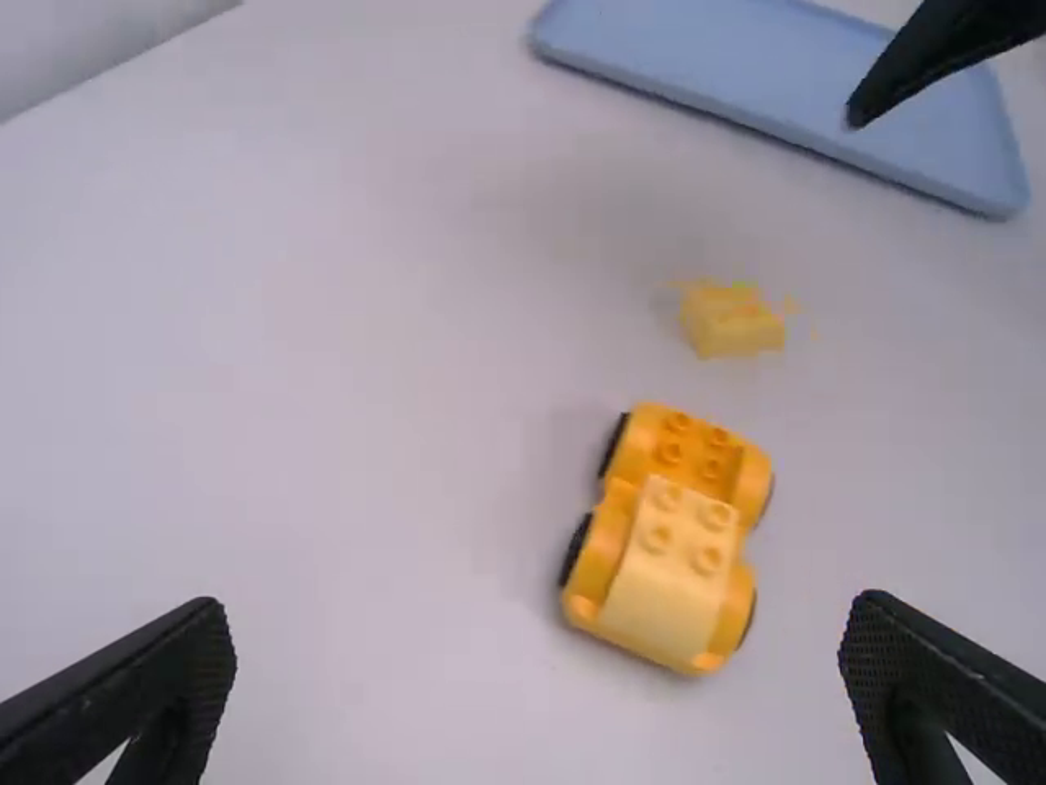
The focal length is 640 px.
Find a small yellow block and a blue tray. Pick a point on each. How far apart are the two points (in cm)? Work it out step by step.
Small yellow block: at (729, 318), depth ≈ 29.7 cm
Blue tray: at (721, 82), depth ≈ 48.5 cm
Gap in the image plane ≈ 21.1 cm
Depth gap = 48.5 − 29.7 = 18.8 cm
Distance = √(gap in the image plane² + depth gap²) = √(21.1² + 18.8²) = 28.3 cm
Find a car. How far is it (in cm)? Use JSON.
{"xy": [674, 542], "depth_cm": 19.6}
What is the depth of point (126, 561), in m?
0.202
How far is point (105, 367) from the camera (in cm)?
24.4
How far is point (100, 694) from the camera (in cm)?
6.7
